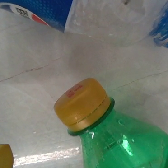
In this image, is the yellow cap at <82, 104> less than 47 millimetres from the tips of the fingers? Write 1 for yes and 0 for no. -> 1
